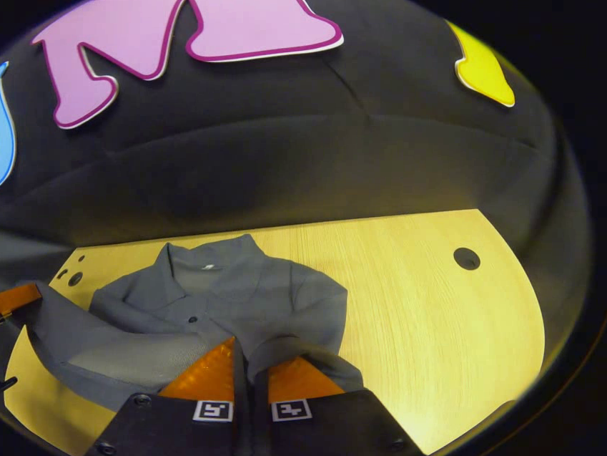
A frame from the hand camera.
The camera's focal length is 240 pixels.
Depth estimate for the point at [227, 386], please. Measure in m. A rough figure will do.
0.07 m

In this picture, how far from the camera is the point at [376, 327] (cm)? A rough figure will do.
25 cm

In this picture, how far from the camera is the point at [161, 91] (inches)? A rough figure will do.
7 in

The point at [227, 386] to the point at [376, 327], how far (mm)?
225 mm

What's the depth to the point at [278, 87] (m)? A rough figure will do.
0.20 m

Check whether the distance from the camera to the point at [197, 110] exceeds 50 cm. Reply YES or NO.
NO

